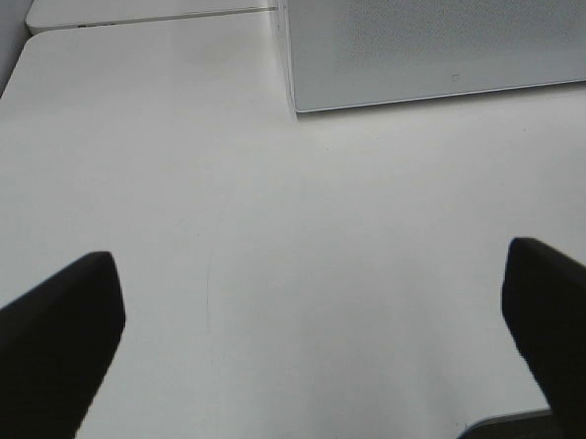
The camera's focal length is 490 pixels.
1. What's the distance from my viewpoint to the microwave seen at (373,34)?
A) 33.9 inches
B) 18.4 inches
B
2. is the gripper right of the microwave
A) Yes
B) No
B
